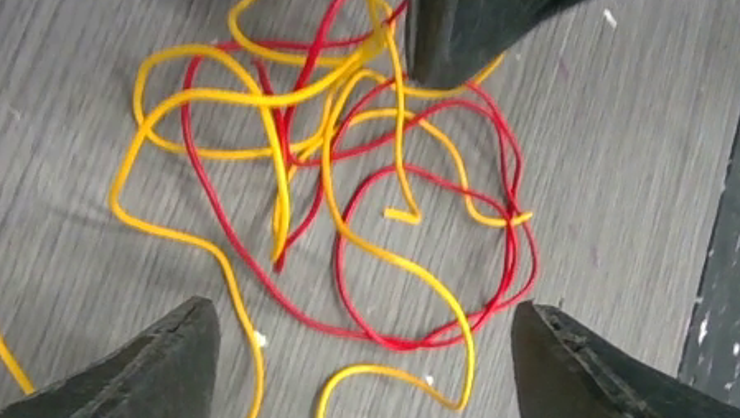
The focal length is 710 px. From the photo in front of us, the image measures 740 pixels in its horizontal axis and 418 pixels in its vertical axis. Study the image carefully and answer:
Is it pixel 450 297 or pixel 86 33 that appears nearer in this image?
pixel 86 33

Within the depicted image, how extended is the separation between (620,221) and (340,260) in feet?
0.429

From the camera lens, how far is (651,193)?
293mm

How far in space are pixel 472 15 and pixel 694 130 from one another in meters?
0.209

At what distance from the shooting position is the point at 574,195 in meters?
0.268

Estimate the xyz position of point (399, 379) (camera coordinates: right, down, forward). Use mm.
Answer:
(10, 54, 225)

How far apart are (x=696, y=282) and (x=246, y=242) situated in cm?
21.1

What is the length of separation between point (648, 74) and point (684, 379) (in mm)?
132

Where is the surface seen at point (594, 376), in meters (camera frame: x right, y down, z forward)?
(0.031, 0.023, 0.097)

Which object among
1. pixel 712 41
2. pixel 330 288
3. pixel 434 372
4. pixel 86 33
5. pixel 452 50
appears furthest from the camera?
pixel 712 41

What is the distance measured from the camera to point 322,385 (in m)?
0.210

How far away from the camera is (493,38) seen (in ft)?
0.499

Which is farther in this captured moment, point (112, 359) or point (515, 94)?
point (515, 94)

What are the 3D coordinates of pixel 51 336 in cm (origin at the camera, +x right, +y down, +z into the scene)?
(-7.6, 3.1, 17.2)

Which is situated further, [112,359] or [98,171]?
[98,171]

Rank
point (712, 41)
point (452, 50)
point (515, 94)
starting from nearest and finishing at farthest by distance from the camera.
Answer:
point (452, 50)
point (515, 94)
point (712, 41)

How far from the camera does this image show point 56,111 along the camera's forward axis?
0.174 metres

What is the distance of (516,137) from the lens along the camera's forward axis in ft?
0.830

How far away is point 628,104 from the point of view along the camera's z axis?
0.938ft

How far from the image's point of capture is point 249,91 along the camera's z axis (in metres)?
0.199

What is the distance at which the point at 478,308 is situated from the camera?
0.796ft

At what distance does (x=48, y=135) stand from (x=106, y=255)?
0.032m
